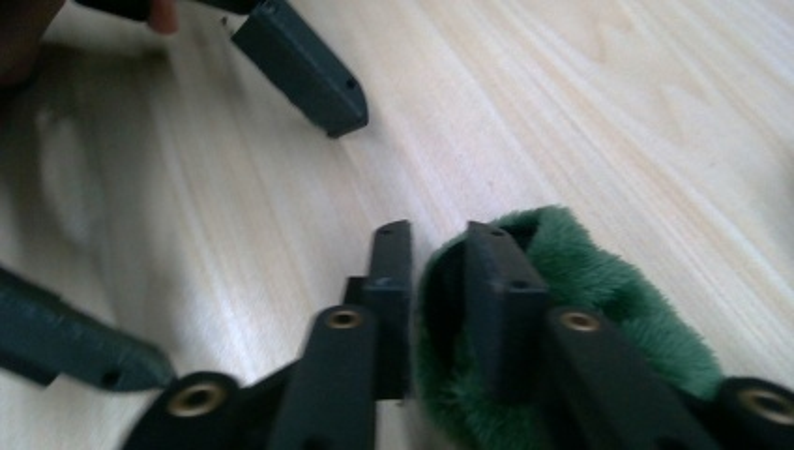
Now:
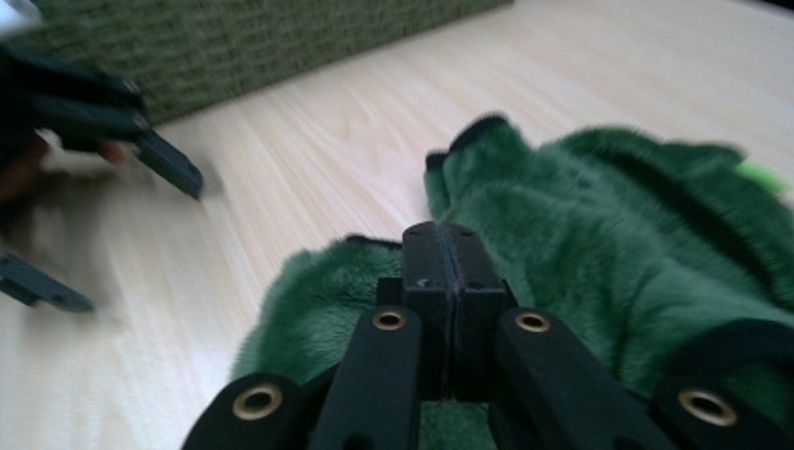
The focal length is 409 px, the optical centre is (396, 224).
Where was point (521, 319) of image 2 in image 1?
on the gripper
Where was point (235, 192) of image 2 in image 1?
[413, 137]
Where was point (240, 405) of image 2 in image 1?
on the gripper
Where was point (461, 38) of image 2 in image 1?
out of view
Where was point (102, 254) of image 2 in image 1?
[167, 229]
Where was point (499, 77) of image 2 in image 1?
out of view
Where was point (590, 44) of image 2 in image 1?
out of view
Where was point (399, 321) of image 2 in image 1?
on the gripper
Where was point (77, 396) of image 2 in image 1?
out of view
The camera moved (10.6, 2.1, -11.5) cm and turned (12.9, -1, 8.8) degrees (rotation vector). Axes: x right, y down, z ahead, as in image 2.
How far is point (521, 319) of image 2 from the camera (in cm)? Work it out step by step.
Match in image 1: it moves with the camera, so can't triangulate
Estimated depth ≈ 7.2 cm
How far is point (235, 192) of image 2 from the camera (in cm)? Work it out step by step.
Match in image 1: (413, 137)
Lens distortion: small
With the camera's turn undone = (413, 137) rotated by (-12.9, 1, -8.8) degrees = (413, 228)
Disparity in x = 413 − 235 = 178 px
Pixels from centre = 413 − 396 = 17 px
Depth = (focal length × move right − pixels from centre × move ahead) / disparity = (409 × 10.6 − 17 × (-11.5)) / 178 = (4335.4 − (-195.5)) / 178 = 4530.9 / 178 = 25.5 cm
